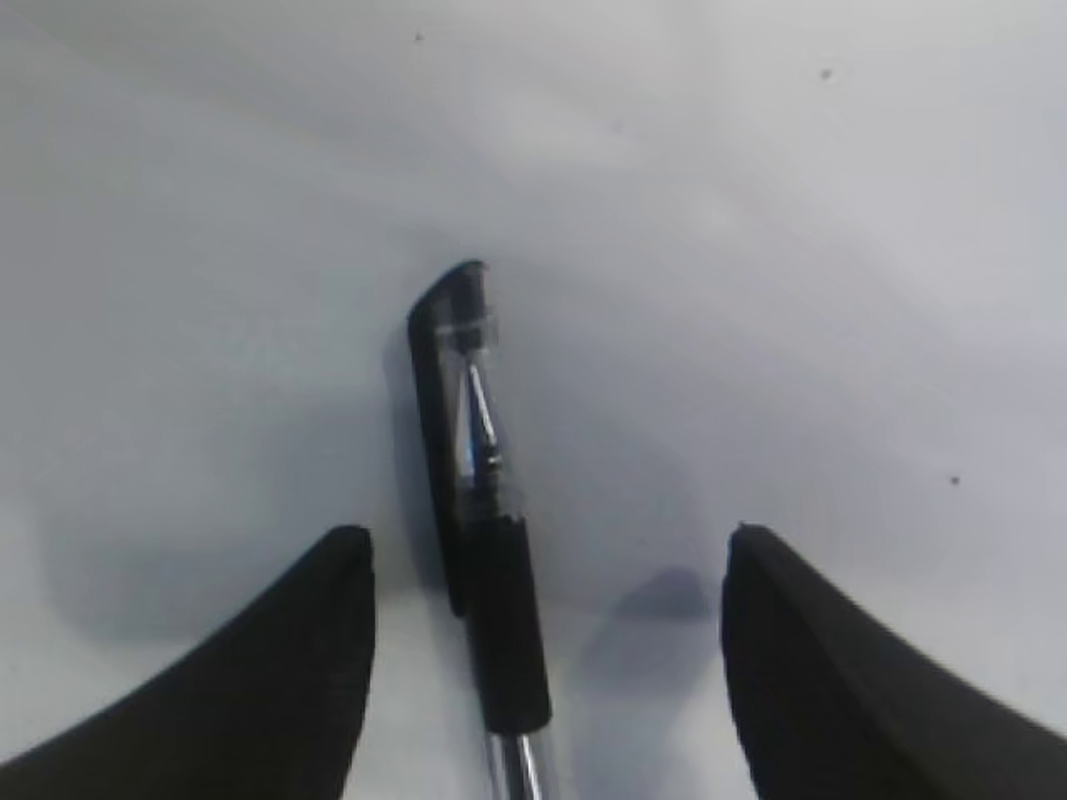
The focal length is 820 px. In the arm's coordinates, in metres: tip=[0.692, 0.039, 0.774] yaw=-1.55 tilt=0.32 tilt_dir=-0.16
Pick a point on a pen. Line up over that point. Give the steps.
Pen: pixel (450, 324)
Going straight down, the gripper lands at: (548, 582)
Error right in the picture ≈ -0.015 m
Error up in the picture ≈ 0.039 m
Picture right, in the arm's axes = (cos(yaw), sin(yaw)) = (cos(-1.55), sin(-1.55)) = (0.021, -1.000)
Picture up, in the arm's axes = (-sin(yaw), cos(yaw)) = (1.000, 0.021)
Move = error right × picture right + error up × picture up = -0.015 × (0.021, -1.000) + 0.039 × (1.000, 0.021) = (0.039, 0.016) m
New position = tip + move = (0.692, 0.039) + (0.039, 0.016) = (0.731, 0.055) m
Length of the move = √(0.039² + 0.016²) = 0.042 m
Lined up before moving (within 0.02 m)? 0.042 ≥ 0.02, so no
